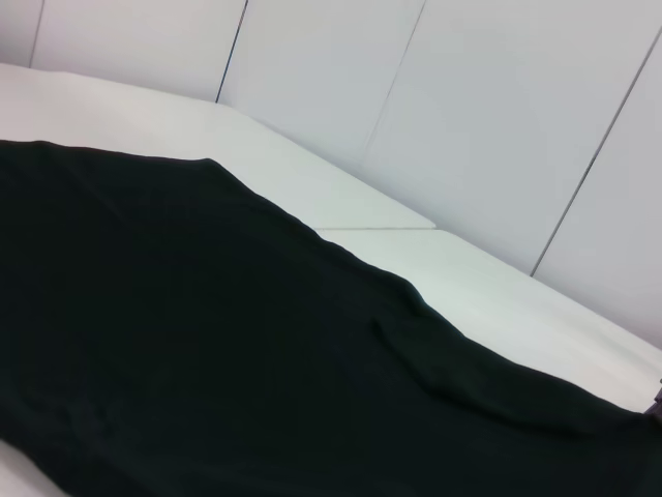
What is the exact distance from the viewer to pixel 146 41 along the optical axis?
114.2 cm

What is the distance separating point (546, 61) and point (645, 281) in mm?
362

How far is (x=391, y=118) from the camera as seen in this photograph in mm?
1146

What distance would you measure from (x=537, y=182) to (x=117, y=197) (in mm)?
659

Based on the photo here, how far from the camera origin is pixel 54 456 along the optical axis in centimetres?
31.2

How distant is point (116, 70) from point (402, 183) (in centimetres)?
54.8

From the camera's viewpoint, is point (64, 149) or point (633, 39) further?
point (633, 39)

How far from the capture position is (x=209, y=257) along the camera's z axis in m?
0.589

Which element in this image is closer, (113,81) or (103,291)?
(103,291)

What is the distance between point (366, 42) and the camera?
1163 mm

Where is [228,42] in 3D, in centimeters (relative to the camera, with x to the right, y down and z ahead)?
(-19.2, -41.7, 126.5)

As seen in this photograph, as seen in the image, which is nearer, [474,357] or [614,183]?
[474,357]

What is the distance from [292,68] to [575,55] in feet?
1.783

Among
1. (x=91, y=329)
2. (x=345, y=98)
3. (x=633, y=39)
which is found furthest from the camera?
(x=345, y=98)

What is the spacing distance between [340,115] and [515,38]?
1.141ft

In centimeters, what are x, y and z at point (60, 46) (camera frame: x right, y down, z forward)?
(-43.0, -33.6, 103.9)

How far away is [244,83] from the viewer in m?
1.335

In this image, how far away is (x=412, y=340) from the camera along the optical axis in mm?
583

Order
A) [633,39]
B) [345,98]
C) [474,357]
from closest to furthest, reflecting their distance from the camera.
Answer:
[474,357] < [633,39] < [345,98]

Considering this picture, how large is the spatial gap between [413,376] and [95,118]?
583 mm

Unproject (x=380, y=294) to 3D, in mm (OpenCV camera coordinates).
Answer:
(58, 44, 651)

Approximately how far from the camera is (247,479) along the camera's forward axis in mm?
342

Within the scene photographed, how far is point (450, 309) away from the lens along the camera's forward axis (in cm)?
71.7
